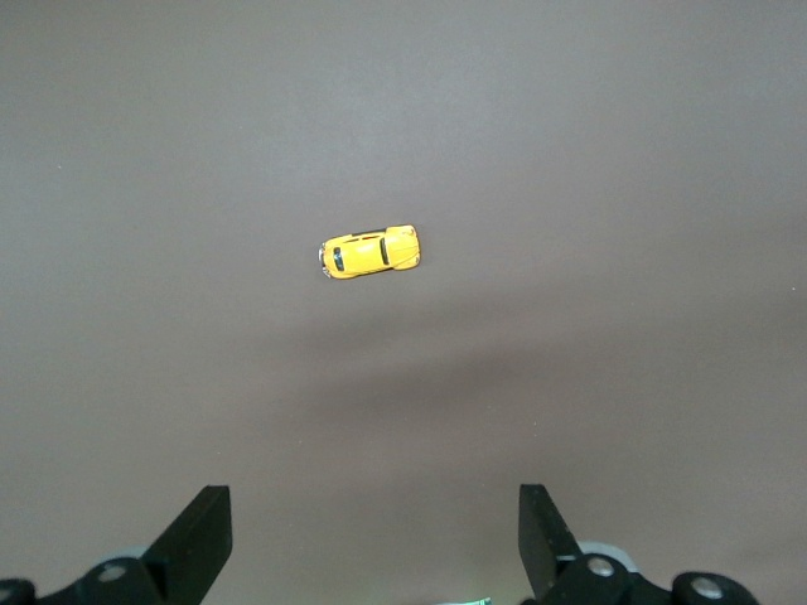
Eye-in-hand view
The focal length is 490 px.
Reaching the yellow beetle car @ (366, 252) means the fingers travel 1 inch left, 4 inches up and 14 inches forward.
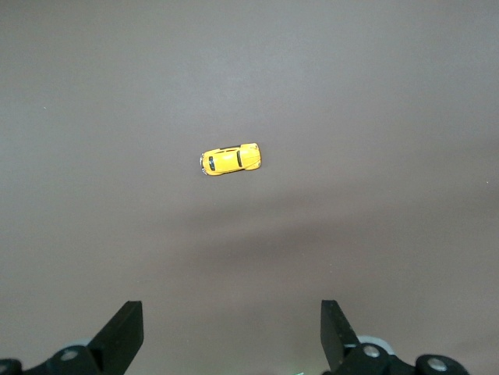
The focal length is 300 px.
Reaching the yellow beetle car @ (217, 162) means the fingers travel 2 inches left, 3 inches up and 15 inches forward.
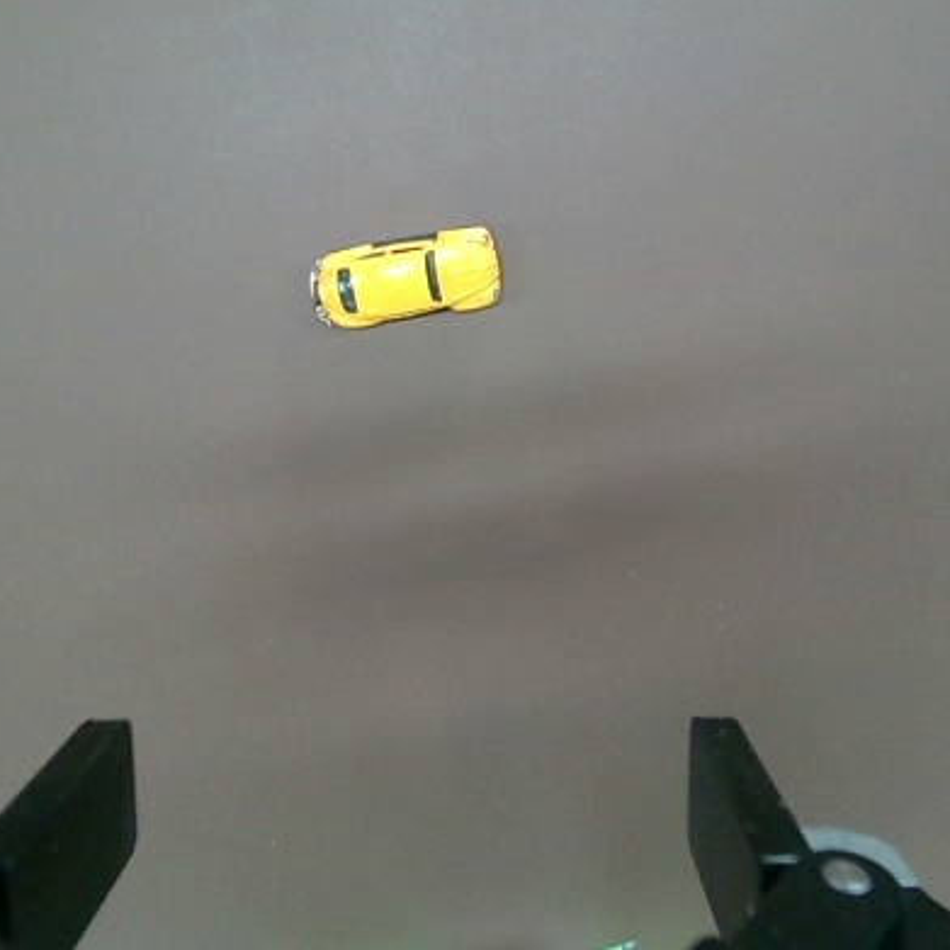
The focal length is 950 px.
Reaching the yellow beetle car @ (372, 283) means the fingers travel 2 inches left, 3 inches up and 15 inches forward.
